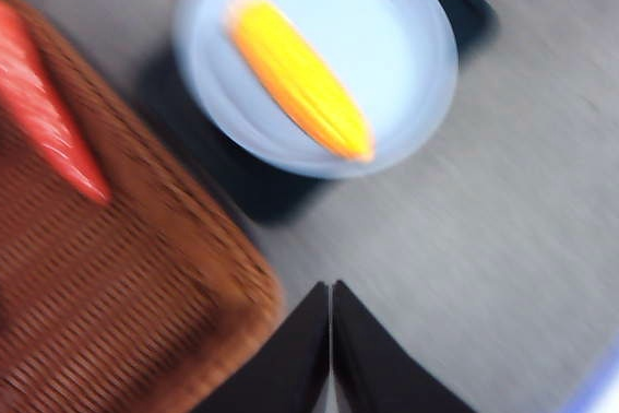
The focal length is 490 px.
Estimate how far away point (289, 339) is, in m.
0.091
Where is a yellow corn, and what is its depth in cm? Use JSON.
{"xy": [287, 66], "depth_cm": 35.8}
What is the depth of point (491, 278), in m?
0.367
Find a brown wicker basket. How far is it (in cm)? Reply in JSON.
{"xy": [125, 306], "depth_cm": 33.3}
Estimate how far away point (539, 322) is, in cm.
35.9
